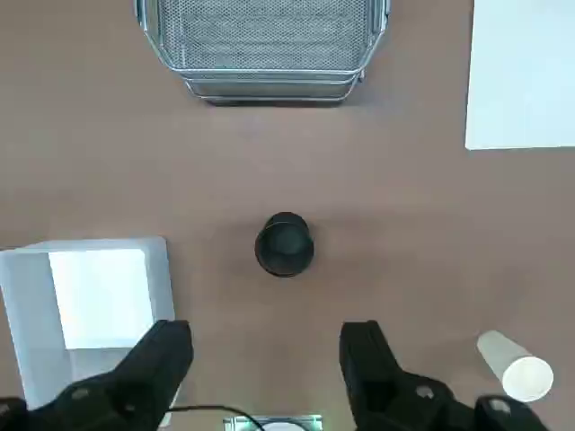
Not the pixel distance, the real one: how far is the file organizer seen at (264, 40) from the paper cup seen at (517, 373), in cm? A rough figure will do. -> 67 centimeters
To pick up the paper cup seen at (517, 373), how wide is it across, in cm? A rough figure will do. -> 7 centimeters
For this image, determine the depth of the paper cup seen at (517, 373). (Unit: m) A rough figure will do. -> 0.55 meters
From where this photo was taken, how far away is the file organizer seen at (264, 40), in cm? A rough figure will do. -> 55 centimeters
